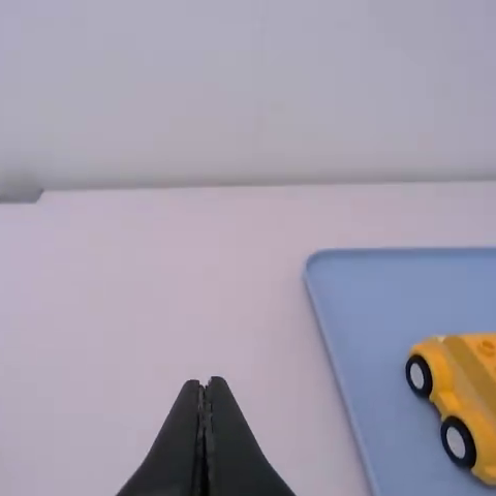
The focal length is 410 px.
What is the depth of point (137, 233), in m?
0.47
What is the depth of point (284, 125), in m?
0.54
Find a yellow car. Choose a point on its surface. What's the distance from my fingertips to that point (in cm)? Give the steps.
Where the fingertips would meet: at (206, 401), depth ≈ 9.5 cm
Yellow car: at (482, 408), depth ≈ 23.9 cm
Forward = object depth − fingertip depth = 23.9 − 9.5 = 14.4 cm
Right of the fingertips ≈ 16.5 cm
Down from the fingertips ≈ 5.8 cm
Total distance = √(forward² + right² + down²) = √(14.4² + 16.5² + 5.8²) = 22.7 cm
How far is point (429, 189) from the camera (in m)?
0.55
